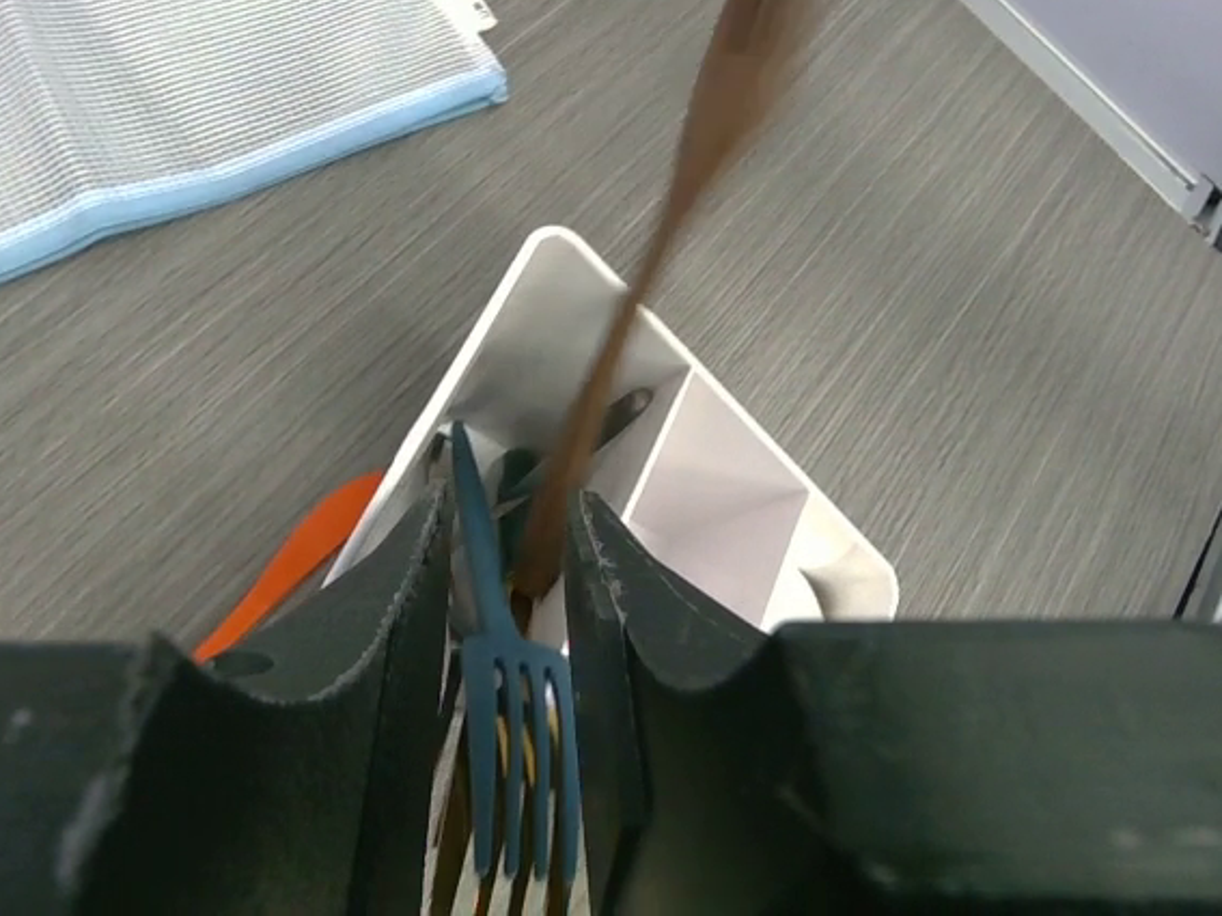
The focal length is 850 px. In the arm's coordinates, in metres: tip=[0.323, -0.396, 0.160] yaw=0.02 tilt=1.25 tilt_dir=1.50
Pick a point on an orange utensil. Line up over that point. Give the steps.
Orange utensil: pixel (332, 518)
Where the gripper would land: (412, 606)
Error right in the picture ≈ -0.027 m
Error up in the picture ≈ 0.028 m
Picture right, in the arm's axes = (cos(yaw), sin(yaw)) = (cos(0.02), sin(0.02)) = (1.000, 0.020)
Picture up, in the arm's axes = (-sin(yaw), cos(yaw)) = (-0.020, 1.000)
Move = error right × picture right + error up × picture up = -0.027 × (1.000, 0.020) + 0.028 × (-0.020, 1.000) = (-0.028, 0.027) m
Target = tip + move = (0.323, -0.396) + (-0.028, 0.027) = (0.295, -0.369) m
Length of the move = √((-0.028)² + 0.027²) = 0.039 m
Already lined up (within 0.02 m)? 0.039 ≥ 0.02, so no
